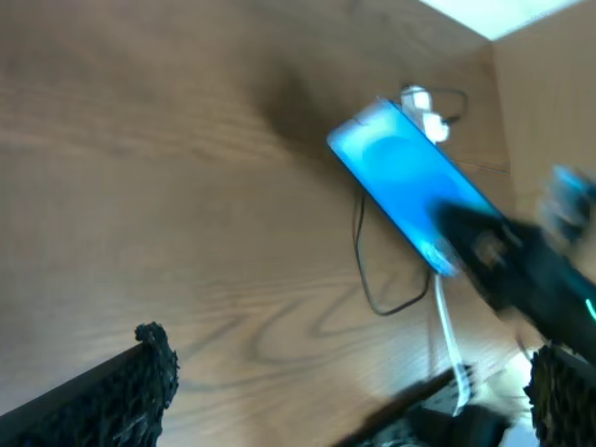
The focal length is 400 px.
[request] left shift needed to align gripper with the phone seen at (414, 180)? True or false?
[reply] False
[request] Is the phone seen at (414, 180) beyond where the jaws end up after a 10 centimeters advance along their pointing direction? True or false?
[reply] True
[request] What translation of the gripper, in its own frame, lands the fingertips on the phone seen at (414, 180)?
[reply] Right 5.3 centimeters, down 5.0 centimeters and forward 26.6 centimeters
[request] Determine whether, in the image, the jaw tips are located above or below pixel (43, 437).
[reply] Above
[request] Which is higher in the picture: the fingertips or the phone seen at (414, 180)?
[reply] The phone seen at (414, 180)
